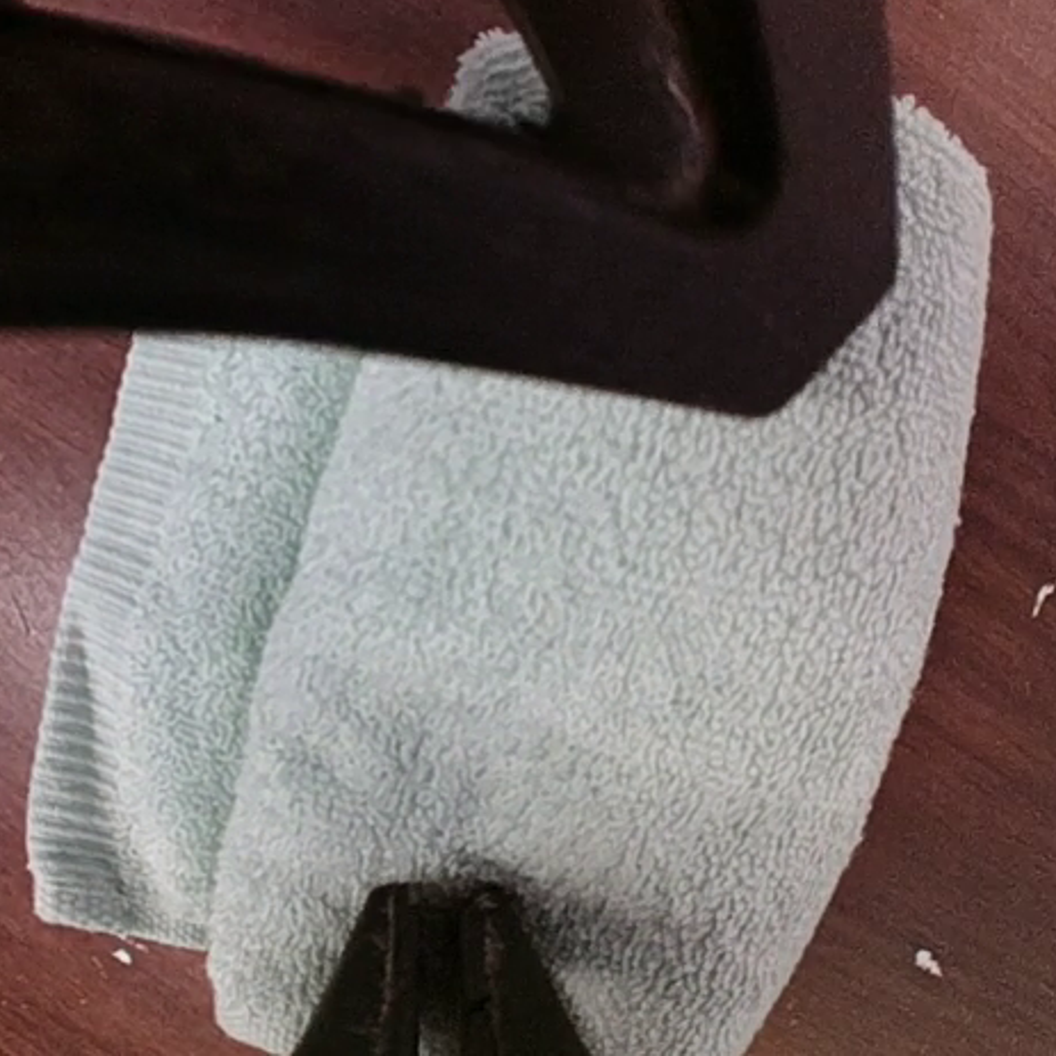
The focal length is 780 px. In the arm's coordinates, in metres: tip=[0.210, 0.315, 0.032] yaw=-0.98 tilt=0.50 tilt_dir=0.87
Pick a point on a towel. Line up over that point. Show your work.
Towel: at (578, 646)
Spot straight below the gripper: (436, 918)
Gap right in the image ≈ 0.017 m
Gap up in the image ≈ 0.038 m
Image right, in the arm's axes = (cos(yaw), sin(yaw)) = (cos(-0.98), sin(-0.98)) = (0.557, -0.830)
Image up, in the arm's axes = (-sin(yaw), cos(yaw)) = (0.830, 0.557)
Move = gap right · image right + gap up · image up = 0.017 · (0.557, -0.830) + 0.038 · (0.830, 0.557) = (0.041, 0.007) m
New position = tip + move = (0.210, 0.315) + (0.041, 0.007) = (0.251, 0.322) m
Length of the move = √(0.041² + 0.007²) = 0.042 m
Lined up to begin with (within 0.02 m)? 0.042 ≥ 0.02, so no
